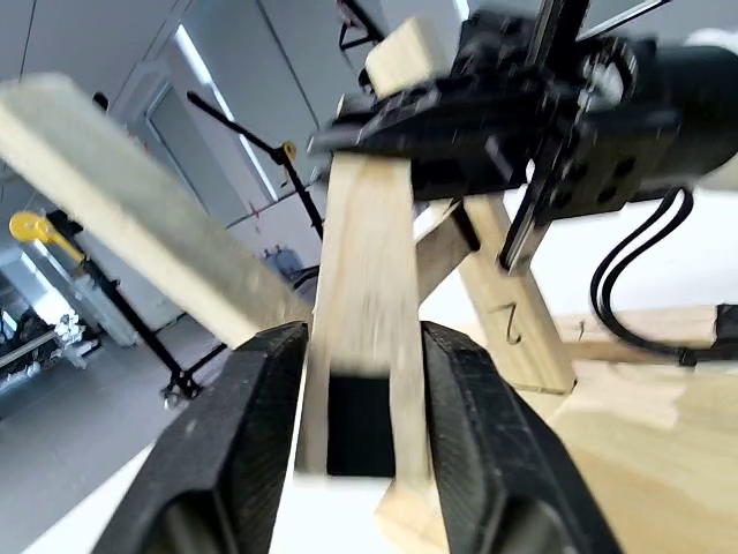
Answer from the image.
Say which is nearer to the lens: point [674, 523] or the seat board at [659, 463].
Answer: Point [674, 523] is closest.
Find the distance between the blurred wooden leg at [137, 212] and the camera. [inches]
Answer: I'd estimate 3.6 in.
the pale wooden crossbar at [366, 253] further than 2 in from cam
Answer: Yes.
Guess how far point [309, 327] is from the lens. [inches]
Answer: Somewhere near 4.1 in.
